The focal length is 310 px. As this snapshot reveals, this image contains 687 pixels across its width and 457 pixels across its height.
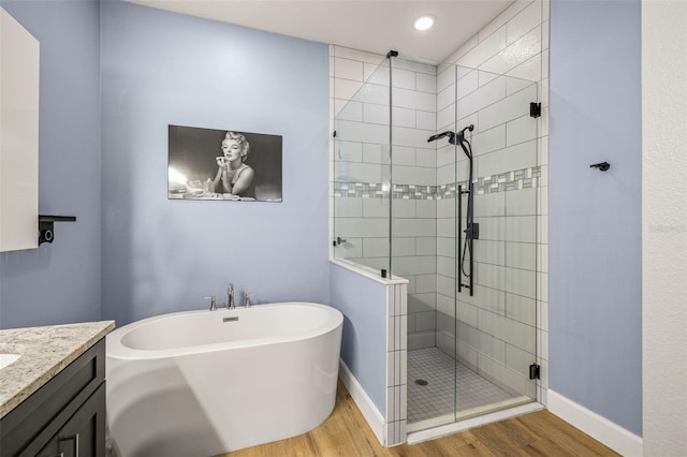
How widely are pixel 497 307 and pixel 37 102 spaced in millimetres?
2842

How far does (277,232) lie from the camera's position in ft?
8.68

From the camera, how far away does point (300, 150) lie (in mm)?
2701

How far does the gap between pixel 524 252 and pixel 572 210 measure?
1.31 feet

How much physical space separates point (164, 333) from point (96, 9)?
2.28 meters

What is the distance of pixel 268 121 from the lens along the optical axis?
2615 mm

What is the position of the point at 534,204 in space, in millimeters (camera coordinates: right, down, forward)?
(1265, -160, 2082)

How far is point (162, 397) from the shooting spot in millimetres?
1581

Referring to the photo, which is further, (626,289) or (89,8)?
(89,8)

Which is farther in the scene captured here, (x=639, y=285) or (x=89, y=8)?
(x=89, y=8)

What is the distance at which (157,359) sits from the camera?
5.13 ft

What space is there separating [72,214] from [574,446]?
3158 mm

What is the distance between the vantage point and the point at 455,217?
6.85ft

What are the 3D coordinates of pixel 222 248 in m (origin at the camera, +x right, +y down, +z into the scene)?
(-0.96, 0.16, 2.51)

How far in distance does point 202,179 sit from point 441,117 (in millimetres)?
1815

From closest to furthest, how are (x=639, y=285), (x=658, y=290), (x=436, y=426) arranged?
1. (x=658, y=290)
2. (x=639, y=285)
3. (x=436, y=426)

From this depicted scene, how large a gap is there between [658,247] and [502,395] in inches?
60.9

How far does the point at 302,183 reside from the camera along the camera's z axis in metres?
2.71

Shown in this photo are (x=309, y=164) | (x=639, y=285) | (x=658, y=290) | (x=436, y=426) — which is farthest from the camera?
(x=309, y=164)

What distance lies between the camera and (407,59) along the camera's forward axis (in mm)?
1897

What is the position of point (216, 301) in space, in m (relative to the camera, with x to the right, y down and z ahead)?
(-1.01, 0.59, 2.50)

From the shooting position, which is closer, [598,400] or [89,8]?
[598,400]

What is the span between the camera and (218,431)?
1692mm
